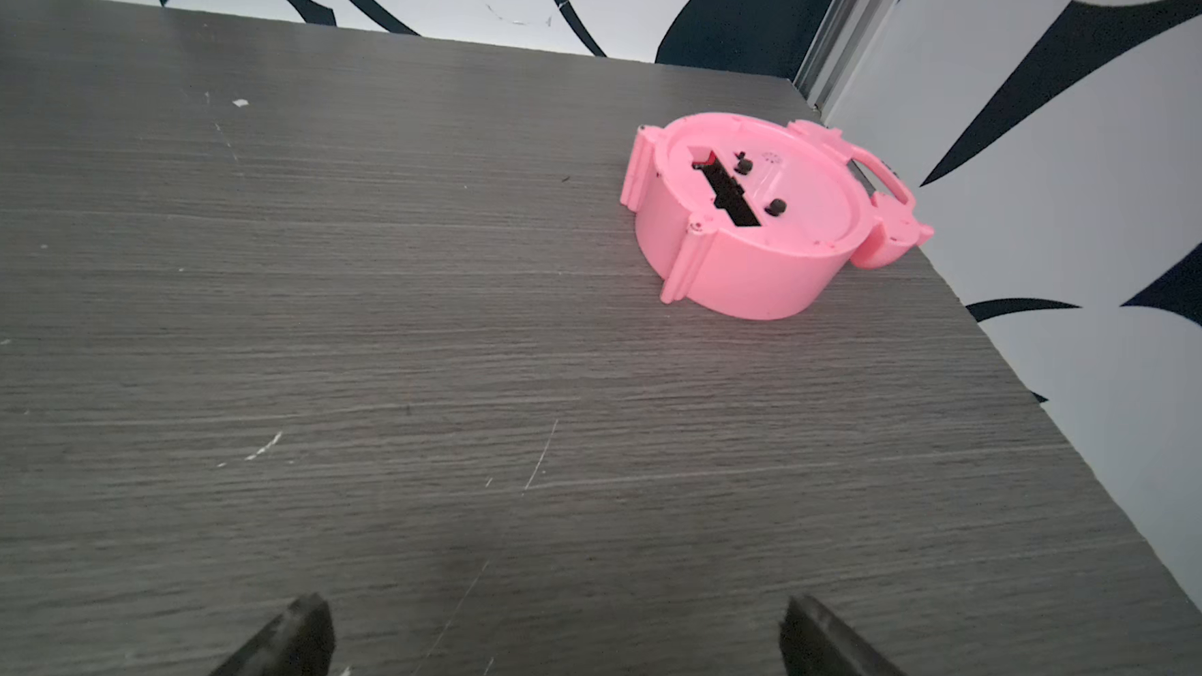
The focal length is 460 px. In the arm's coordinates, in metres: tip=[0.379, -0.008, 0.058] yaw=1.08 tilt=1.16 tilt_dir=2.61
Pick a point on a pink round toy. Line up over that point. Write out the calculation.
Pink round toy: at (753, 219)
Going straight down, the gripper lands at: (579, 658)
Gap right in the picture ≈ 0.074 m
Gap up in the picture ≈ 0.155 m
Picture right, in the arm's axes = (cos(yaw), sin(yaw)) = (cos(1.08), sin(1.08)) = (0.471, 0.882)
Picture up, in the arm's axes = (-sin(yaw), cos(yaw)) = (-0.882, 0.471)
Move = gap right × picture right + gap up × picture up = 0.074 × (0.471, 0.882) + 0.155 × (-0.882, 0.471) = (-0.102, 0.138) m
New position = tip + move = (0.379, -0.008) + (-0.102, 0.138) = (0.277, 0.130) m
Distance to move = √((-0.102)² + 0.138²) = 0.172 m
Lined up already (within 0.02 m)? 0.172 ≥ 0.02, so no
